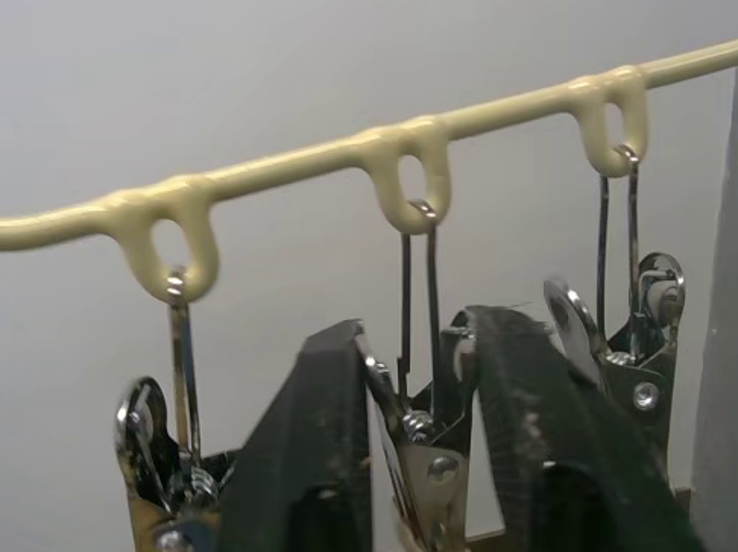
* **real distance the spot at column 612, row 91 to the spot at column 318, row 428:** 11.7 centimeters
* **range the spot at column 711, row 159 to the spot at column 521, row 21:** 29.5 centimeters
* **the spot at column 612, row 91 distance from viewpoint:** 14.8 centimeters
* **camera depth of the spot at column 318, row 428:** 7.7 centimeters
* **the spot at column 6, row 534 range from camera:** 82.8 centimeters
